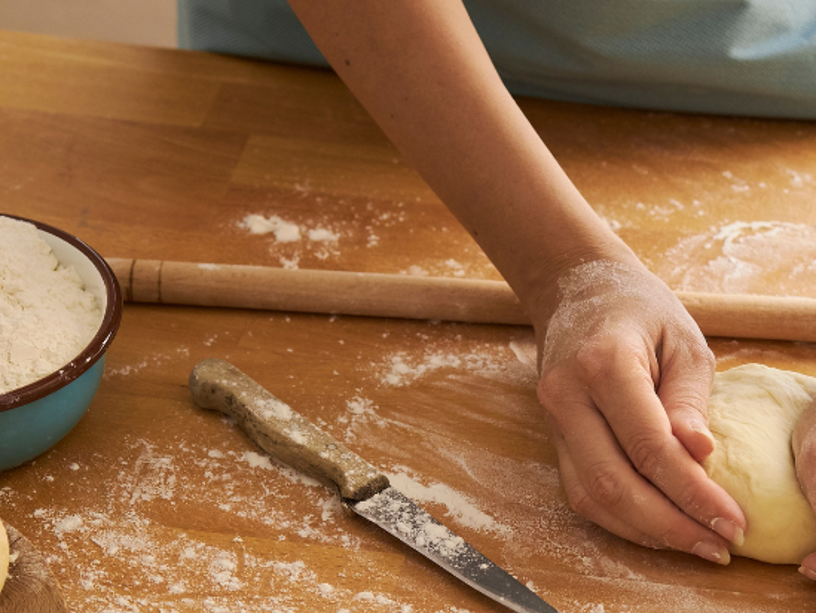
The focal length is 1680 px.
Query: Estimate the camera's range to the wooden rolling pin. (Unit: metres) Answer in JSON.
Result: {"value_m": 0.723}
